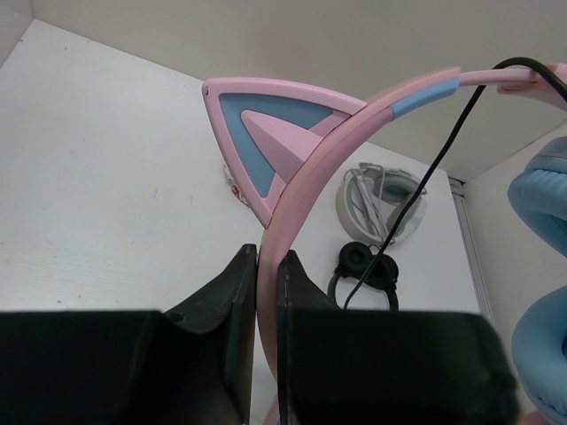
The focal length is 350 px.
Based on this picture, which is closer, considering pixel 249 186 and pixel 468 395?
pixel 468 395

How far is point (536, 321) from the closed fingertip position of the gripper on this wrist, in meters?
0.130

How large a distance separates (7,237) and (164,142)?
0.303 m

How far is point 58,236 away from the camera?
52.7 cm

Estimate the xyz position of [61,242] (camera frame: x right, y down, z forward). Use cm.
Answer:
(-33.8, 4.0, 52.5)

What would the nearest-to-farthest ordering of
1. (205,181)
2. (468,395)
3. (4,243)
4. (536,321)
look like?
(468,395) → (536,321) → (4,243) → (205,181)

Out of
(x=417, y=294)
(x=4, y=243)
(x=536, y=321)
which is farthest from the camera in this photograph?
(x=417, y=294)

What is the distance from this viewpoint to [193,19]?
2.179 feet

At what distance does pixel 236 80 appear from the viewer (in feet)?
0.356

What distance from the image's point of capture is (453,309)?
0.812m

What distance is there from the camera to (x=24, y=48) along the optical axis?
2.099 ft

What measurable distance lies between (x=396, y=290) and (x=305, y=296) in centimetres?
72.9

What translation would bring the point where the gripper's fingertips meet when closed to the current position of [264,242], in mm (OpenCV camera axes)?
(0, -8, -30)

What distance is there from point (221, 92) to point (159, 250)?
1.709ft

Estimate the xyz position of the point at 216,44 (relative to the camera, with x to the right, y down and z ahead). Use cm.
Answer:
(-13.8, -35.2, 71.1)

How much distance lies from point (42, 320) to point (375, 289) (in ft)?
2.465

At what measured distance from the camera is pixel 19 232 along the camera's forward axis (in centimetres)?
50.7

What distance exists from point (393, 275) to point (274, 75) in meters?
0.503

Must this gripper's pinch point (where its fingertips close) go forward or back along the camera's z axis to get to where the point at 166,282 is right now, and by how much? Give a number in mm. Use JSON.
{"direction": "forward", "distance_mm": 416}

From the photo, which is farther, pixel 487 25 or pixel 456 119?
pixel 456 119

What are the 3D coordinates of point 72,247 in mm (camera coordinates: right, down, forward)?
(-324, 49, 528)

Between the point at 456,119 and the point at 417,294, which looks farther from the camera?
the point at 456,119

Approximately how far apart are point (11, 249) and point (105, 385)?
23.50 inches

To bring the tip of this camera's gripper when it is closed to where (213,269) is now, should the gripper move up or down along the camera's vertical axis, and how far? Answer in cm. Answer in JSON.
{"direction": "down", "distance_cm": 7.8}

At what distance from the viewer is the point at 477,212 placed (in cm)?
103.2

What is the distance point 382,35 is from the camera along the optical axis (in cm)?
67.7

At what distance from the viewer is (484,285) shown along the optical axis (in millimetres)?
923
